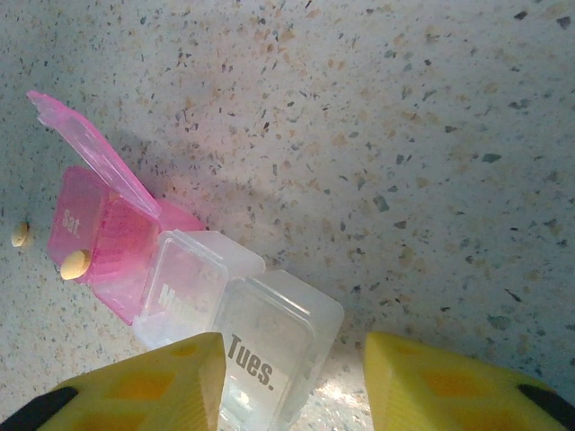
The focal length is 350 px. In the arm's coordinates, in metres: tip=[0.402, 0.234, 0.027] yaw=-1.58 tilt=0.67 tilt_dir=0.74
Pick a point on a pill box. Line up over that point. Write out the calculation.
Pill box: at (225, 306)
Going straight down, the gripper lands at: (294, 349)
Error right in the picture ≈ -0.015 m
Error up in the picture ≈ 0.012 m
Picture right, in the arm's axes = (cos(yaw), sin(yaw)) = (cos(-1.58), sin(-1.58)) = (-0.009, -1.000)
Picture up, in the arm's axes = (-sin(yaw), cos(yaw)) = (1.000, -0.009)
Move = error right × picture right + error up × picture up = -0.015 × (-0.009, -1.000) + 0.012 × (1.000, -0.009) = (0.012, 0.015) m
Target = tip + move = (0.402, 0.234) + (0.012, 0.015) = (0.414, 0.249) m
Distance to move = √(0.012² + 0.015²) = 0.019 m
Lined up to begin with (within 0.02 m)? 0.019 < 0.02, so yes
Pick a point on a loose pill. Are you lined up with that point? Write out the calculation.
Loose pill: at (18, 235)
Going straight down, the gripper lands at: (294, 349)
Error right in the picture ≈ -0.177 m
Error up in the picture ≈ 0.029 m
Picture right, in the arm's axes = (cos(yaw), sin(yaw)) = (cos(-1.58), sin(-1.58)) = (-0.009, -1.000)
Picture up, in the arm's axes = (-sin(yaw), cos(yaw)) = (1.000, -0.009)
Move = error right × picture right + error up × picture up = -0.177 × (-0.009, -1.000) + 0.029 × (1.000, -0.009) = (0.031, 0.177) m
Target = tip + move = (0.402, 0.234) + (0.031, 0.177) = (0.433, 0.411) m
Distance to move = √(0.031² + 0.177²) = 0.180 m
Lined up (within 0.02 m)? 0.180 ≥ 0.02, so no
